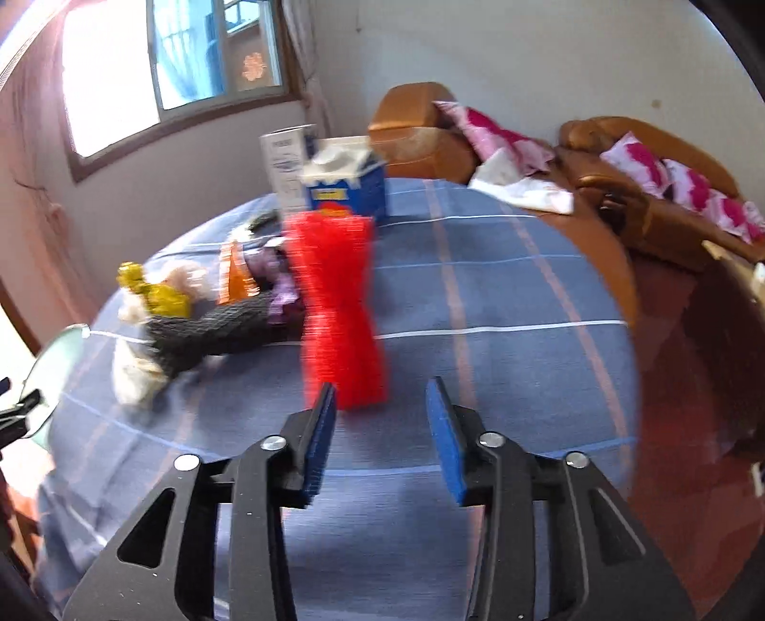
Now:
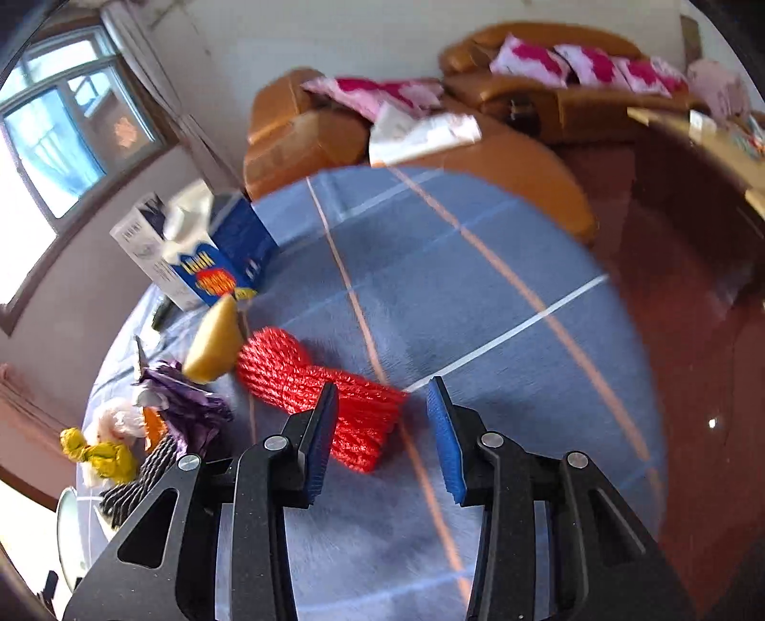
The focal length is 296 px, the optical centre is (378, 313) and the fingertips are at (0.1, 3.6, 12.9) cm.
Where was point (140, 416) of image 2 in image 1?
[217, 283]
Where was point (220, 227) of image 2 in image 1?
[364, 176]
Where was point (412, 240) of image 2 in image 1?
[501, 251]
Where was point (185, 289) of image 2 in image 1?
[301, 210]
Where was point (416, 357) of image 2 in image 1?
[488, 314]
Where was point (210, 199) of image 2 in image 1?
[365, 152]
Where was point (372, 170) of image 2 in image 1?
[481, 194]
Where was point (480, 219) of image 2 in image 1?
[556, 256]
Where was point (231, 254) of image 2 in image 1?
[360, 200]
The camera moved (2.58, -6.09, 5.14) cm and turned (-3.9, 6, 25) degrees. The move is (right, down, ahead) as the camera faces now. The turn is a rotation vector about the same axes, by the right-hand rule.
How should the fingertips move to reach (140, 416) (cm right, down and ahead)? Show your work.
Same point in image 1: (217, 283)
Lens distortion: too large to triangulate
Depth by eye ≈ 18.9 cm
Right of the camera ≈ -21.5 cm
Down from the camera ≈ 9.3 cm
From the fingertips = (right, down, depth) − fingertips = (-21.5, 9.3, 18.9) − (0.1, 3.6, 12.9) = (-21.6, 5.7, 6.0) cm
Between the fingers? no
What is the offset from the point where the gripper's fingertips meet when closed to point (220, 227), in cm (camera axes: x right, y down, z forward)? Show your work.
Same point in image 1: (364, 176)
Lens distortion: significant, but it mostly cancels in the depth
Corrected for the turn = (364, 176) rotated by (3.9, -6, -25) degrees = (268, 175)
Shift in y = 175 − 227 = -52 px
Pixels from centre = 175 − 313 = -138 px
Depth = (focal length × move down − pixels from centre × move ahead) / shift = (296 × (-6.09) − (-138) × 5.14) / (-52) = (-1802.64 − (-709.32)) / (-52) = -1093.32 / (-52) = 21.0 cm
Right of the camera ≈ -13.0 cm
Down from the camera ≈ -7.1 cm
From the fingertips = (right, down, depth) − fingertips = (-13.0, -7.1, 21.0) − (0.1, 3.6, 12.9) = (-13.1, -10.7, 8.1) cm
Between the fingers? no
